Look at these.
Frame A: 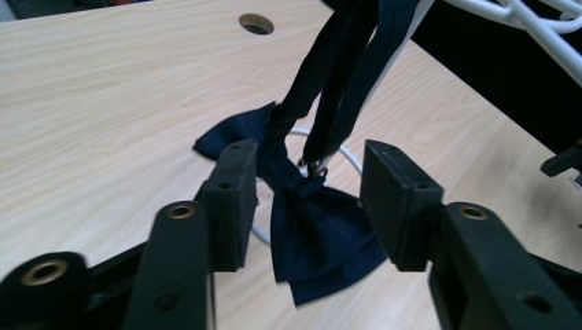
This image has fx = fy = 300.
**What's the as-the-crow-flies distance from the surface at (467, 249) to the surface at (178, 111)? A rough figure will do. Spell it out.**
two hundred seventy-nine millimetres

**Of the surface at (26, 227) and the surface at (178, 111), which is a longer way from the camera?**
the surface at (178, 111)

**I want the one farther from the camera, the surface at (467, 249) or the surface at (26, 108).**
the surface at (26, 108)

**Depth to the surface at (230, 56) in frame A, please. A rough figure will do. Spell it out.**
three hundred fifty-eight millimetres

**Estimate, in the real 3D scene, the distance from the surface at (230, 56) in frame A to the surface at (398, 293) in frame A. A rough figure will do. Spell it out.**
three hundred ten millimetres

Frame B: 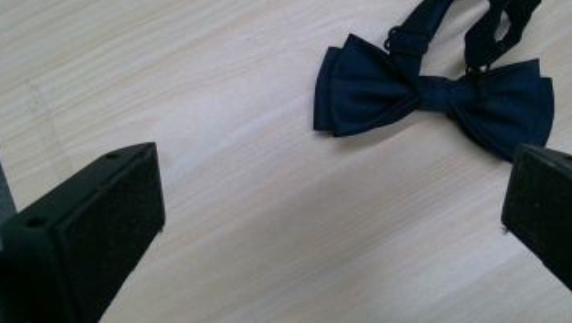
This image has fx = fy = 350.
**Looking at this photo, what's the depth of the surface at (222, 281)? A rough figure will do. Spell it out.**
one hundred eighty millimetres

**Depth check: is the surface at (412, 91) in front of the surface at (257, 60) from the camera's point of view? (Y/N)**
Y

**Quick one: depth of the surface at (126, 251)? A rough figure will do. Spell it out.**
seventy-nine millimetres

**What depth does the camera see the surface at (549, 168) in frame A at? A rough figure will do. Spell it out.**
three hundred fifty millimetres

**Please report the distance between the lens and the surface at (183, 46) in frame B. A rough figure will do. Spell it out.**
two hundred five millimetres

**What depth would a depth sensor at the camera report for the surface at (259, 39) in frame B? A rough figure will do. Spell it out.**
one hundred ninety-nine millimetres

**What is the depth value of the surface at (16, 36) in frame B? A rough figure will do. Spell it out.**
two hundred twenty-one millimetres

